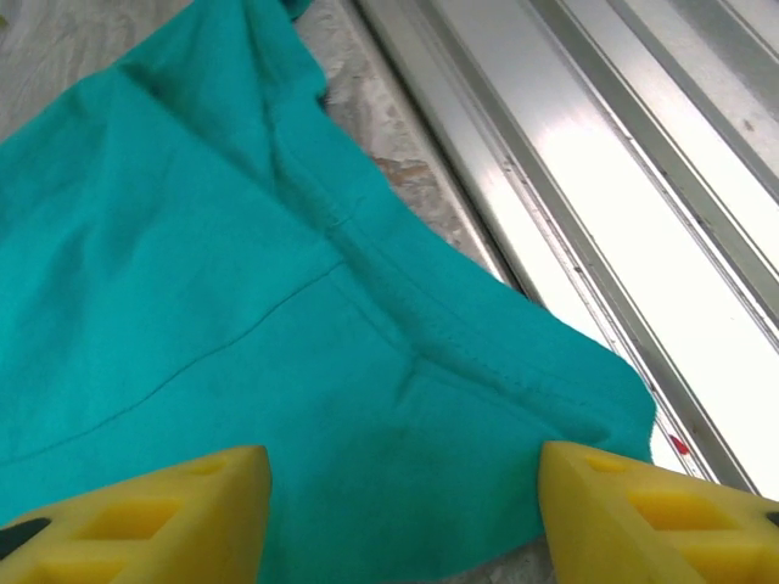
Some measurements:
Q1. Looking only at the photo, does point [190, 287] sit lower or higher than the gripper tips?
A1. higher

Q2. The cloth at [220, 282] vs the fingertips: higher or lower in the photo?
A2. higher

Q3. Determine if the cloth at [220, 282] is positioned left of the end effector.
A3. yep

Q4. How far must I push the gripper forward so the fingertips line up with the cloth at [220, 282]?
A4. roughly 5.5 cm

